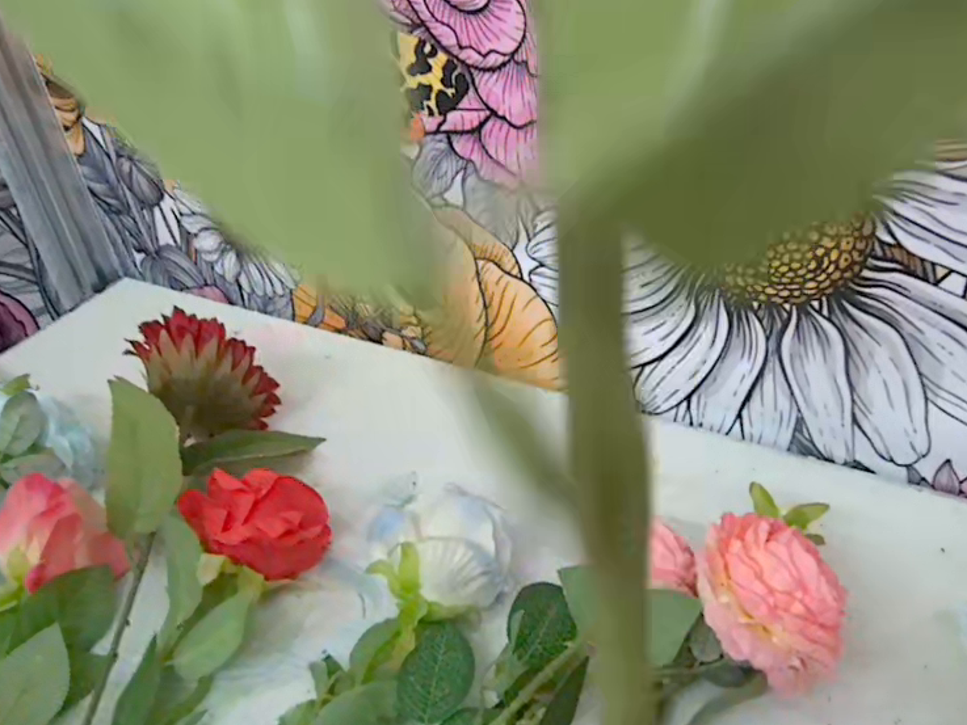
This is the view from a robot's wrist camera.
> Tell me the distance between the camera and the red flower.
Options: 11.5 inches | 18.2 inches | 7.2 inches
18.2 inches
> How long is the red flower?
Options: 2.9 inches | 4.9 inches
2.9 inches
